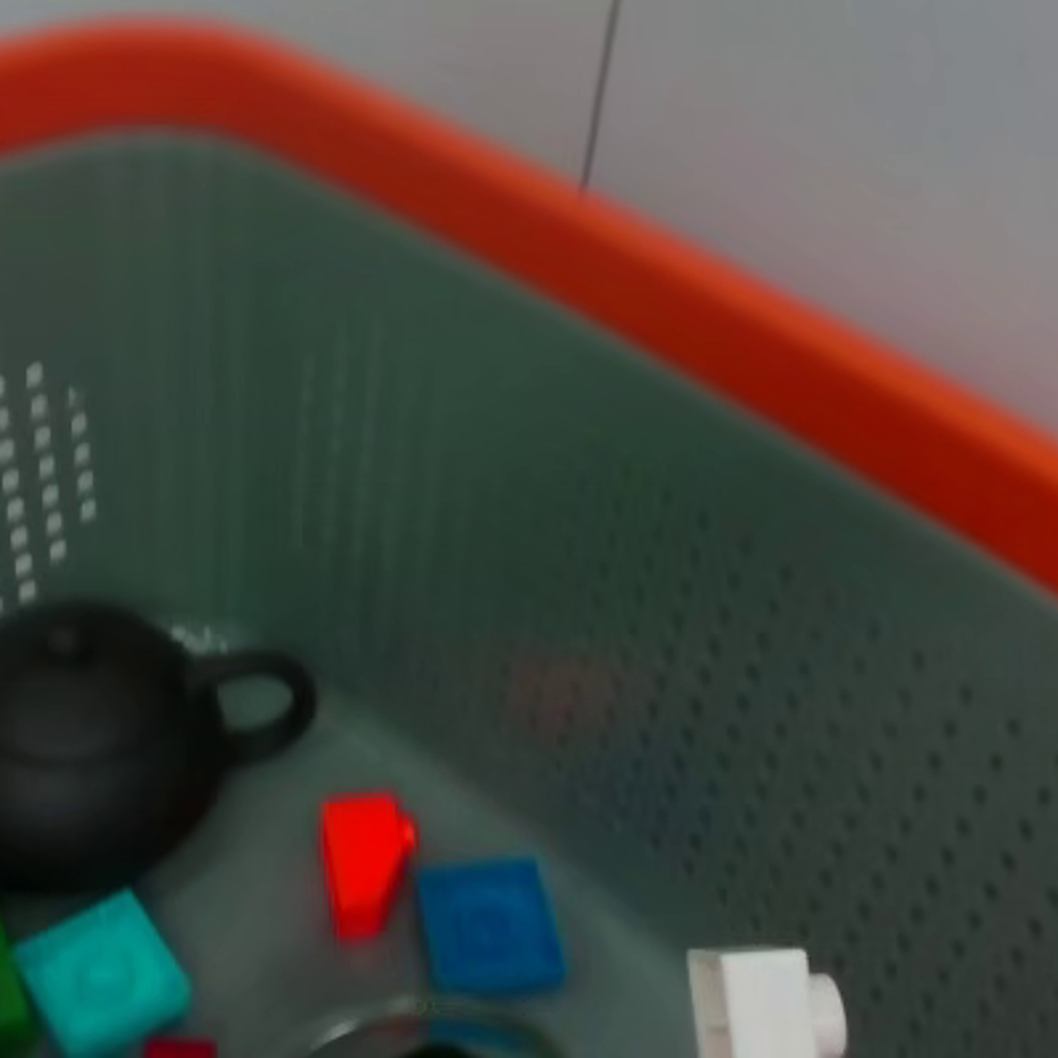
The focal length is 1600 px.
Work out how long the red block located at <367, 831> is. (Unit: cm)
3.4 centimeters.
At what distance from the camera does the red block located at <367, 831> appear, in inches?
16.1 inches.
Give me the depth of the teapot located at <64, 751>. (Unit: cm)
38.5 centimeters.
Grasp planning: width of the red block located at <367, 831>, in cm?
2.0 centimeters.
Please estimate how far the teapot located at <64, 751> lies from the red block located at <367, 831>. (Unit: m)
0.080 meters.
